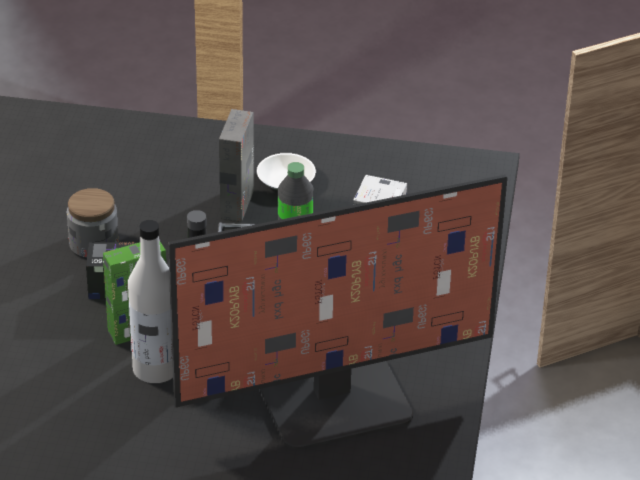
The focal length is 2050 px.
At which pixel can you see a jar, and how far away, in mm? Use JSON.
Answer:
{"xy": [91, 219], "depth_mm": 3541}

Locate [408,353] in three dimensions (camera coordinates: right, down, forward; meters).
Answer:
(0.143, 0.183, 3.308)

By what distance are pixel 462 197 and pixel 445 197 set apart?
0.095 ft

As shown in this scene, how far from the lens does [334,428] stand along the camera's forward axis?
10.731 ft

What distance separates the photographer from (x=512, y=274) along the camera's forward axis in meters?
4.948

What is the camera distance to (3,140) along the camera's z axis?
3.859 metres

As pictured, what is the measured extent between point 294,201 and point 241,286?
0.496m

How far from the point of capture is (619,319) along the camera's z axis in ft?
15.480

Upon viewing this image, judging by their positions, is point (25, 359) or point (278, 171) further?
point (278, 171)

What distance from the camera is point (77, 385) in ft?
10.996

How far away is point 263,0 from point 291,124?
1.967ft

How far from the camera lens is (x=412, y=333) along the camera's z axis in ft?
10.768

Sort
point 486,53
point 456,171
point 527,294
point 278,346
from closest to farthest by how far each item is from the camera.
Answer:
point 278,346, point 456,171, point 527,294, point 486,53

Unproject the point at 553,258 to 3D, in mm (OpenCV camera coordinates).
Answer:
(510, 40, 4487)

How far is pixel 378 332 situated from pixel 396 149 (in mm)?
682

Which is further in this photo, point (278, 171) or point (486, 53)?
point (486, 53)

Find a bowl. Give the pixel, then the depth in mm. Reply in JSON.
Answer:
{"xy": [277, 168], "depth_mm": 3796}

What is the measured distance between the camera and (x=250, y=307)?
3.131m

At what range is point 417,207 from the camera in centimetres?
311.6
